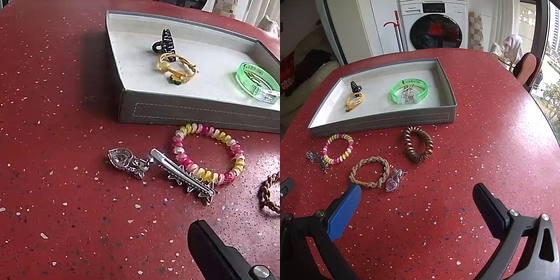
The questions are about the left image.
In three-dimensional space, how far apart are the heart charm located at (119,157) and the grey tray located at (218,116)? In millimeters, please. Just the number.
108

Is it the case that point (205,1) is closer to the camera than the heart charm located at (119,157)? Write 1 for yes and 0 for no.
0

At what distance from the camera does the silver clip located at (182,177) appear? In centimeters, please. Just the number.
17.6

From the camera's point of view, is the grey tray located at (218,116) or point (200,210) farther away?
grey tray located at (218,116)

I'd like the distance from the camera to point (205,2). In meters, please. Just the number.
1.211

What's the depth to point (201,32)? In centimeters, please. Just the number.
36.2

